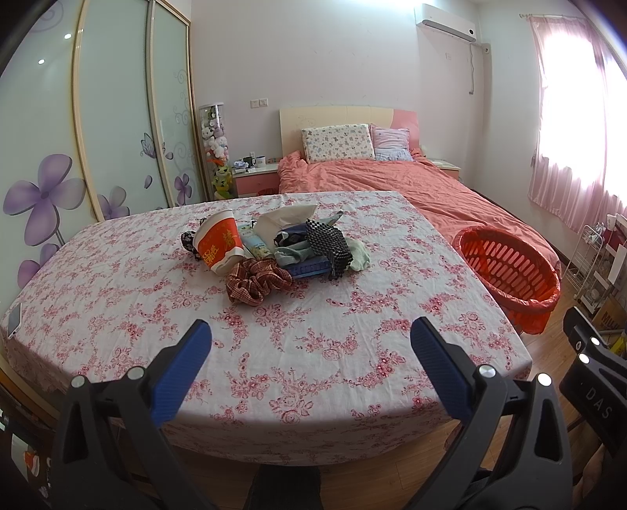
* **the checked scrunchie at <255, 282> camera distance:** 302 mm
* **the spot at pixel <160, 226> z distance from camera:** 547 mm
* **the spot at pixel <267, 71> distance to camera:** 1840 mm
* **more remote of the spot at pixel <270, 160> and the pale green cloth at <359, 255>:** the spot at pixel <270, 160>
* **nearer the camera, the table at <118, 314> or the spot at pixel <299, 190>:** the table at <118, 314>
